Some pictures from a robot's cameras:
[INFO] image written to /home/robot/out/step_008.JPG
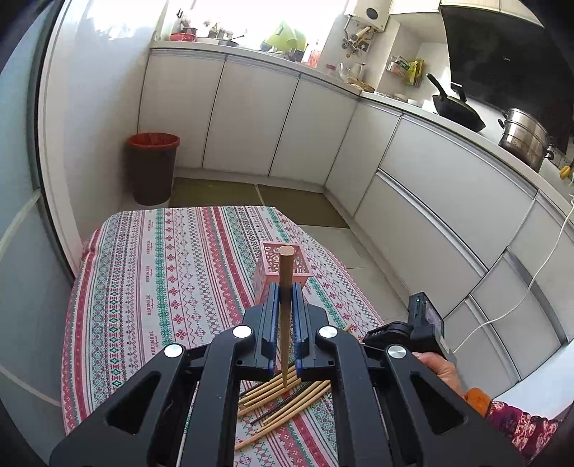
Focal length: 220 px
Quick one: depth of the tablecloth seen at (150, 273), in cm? It's 36.0 centimetres away.
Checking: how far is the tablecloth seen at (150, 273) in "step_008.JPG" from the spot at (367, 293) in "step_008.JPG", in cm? Just about 82.8 centimetres.
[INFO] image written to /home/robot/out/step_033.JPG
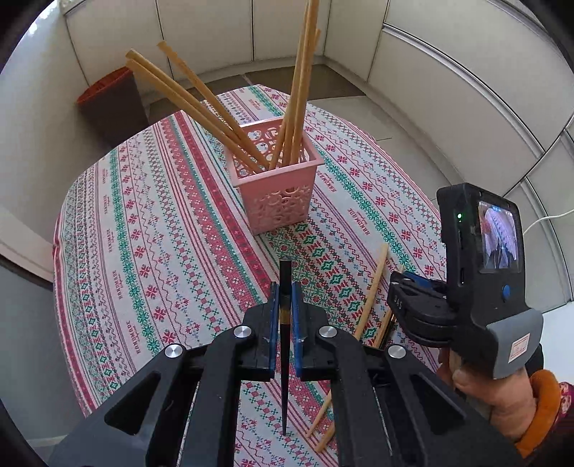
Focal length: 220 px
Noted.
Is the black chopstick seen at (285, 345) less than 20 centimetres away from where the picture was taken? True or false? True
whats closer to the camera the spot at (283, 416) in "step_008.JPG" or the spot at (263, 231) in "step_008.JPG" That's the spot at (283, 416) in "step_008.JPG".
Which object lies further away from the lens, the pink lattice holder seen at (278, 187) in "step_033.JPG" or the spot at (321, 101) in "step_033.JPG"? The spot at (321, 101) in "step_033.JPG" sits farther back.
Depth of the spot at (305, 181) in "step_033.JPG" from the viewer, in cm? I'd say 19.5 centimetres.
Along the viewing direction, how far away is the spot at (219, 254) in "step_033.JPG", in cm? It's roughly 24.5 centimetres from the lens.
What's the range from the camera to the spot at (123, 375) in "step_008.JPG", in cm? 19.8 centimetres from the camera.
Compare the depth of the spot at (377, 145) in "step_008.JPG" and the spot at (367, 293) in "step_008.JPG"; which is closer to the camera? The spot at (367, 293) in "step_008.JPG".
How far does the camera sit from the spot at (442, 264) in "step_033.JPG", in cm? The depth is 24.7 centimetres.
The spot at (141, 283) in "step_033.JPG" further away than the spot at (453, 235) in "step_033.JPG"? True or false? True
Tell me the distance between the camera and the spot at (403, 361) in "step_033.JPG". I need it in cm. 5.9 centimetres.
